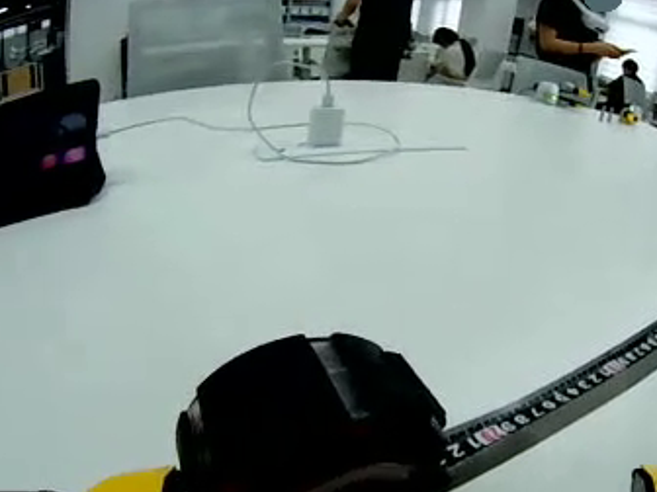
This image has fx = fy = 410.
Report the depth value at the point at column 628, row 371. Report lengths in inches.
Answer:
The camera is separated from the point at column 628, row 371 by 7.5 inches.
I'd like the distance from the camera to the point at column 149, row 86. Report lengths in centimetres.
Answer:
The point at column 149, row 86 sits 96.1 centimetres from the camera.
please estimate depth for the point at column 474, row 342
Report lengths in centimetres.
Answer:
The point at column 474, row 342 has a depth from the camera of 23.5 centimetres.
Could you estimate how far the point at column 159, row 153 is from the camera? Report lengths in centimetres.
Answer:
The range from the camera to the point at column 159, row 153 is 53.1 centimetres.
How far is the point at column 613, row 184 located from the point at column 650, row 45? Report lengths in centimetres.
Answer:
The straight-line distance between the point at column 613, row 184 and the point at column 650, row 45 is 577.0 centimetres.
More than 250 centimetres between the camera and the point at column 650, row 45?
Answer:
yes
